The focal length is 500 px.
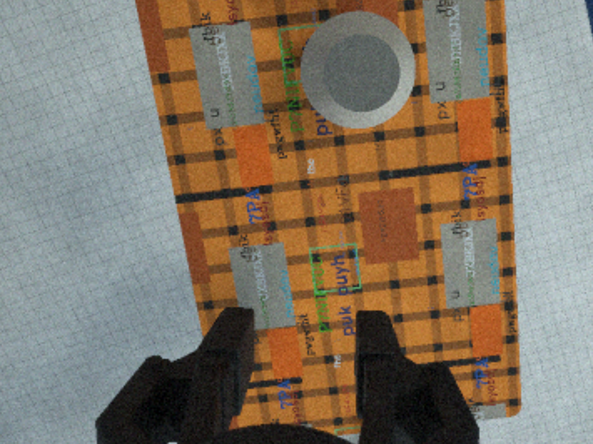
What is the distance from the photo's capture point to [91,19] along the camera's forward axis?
325mm

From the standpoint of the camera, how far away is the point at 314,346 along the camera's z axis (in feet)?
1.271

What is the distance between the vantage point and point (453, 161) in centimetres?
33.3

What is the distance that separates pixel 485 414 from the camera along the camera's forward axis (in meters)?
0.395

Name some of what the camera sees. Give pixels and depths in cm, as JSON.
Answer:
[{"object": "bottle", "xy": [358, 69], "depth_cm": 18.7}]

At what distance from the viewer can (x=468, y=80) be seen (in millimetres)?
315

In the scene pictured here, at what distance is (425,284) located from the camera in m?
0.364

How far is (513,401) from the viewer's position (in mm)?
389

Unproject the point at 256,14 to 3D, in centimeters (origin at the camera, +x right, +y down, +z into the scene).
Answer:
(-2.5, -13.5, 31.4)

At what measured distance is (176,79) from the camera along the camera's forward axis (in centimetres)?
33.2
